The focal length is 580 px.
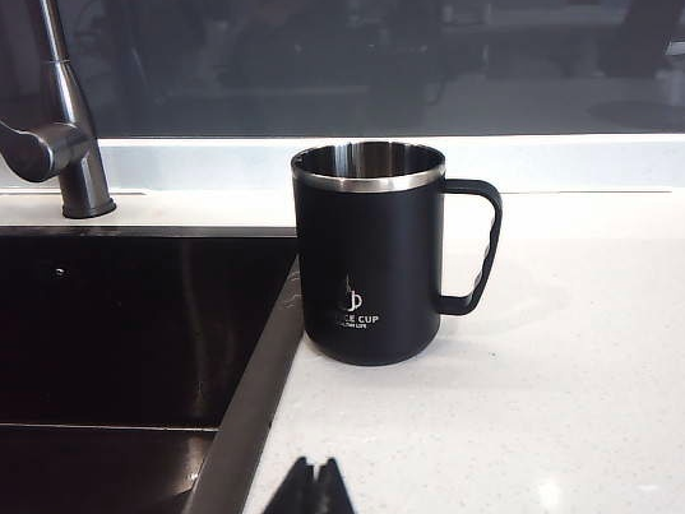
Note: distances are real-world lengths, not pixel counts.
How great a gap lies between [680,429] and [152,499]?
0.408 metres

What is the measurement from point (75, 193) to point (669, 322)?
51.4cm

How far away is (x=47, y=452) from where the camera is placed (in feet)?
1.813

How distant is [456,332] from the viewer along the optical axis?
0.353m

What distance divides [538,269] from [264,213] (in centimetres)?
26.4

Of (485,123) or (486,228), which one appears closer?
(486,228)

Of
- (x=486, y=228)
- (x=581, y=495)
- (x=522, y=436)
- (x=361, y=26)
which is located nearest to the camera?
(x=581, y=495)

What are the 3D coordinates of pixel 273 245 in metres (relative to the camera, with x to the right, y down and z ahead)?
(-0.058, -0.010, 0.494)

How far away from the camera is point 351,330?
31.2 cm

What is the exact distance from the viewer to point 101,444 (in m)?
0.558

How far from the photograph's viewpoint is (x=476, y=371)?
315mm

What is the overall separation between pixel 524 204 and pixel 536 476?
35.7cm

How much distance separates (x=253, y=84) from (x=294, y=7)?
0.284 ft

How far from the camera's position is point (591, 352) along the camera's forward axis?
0.326 meters

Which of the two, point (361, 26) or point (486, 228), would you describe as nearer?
point (486, 228)

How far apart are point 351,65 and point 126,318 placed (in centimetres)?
32.5

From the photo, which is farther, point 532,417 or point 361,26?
point 361,26

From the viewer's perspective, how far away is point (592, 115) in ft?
1.917

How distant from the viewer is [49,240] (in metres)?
0.516

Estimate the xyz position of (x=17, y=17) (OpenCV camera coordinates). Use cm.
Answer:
(-32.1, -23.7, 59.2)

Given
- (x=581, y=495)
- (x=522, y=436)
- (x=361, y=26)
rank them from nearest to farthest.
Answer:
(x=581, y=495) → (x=522, y=436) → (x=361, y=26)

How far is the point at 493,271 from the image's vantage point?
428mm

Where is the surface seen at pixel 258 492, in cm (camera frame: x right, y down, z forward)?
(-3.5, 9.8, 24.4)
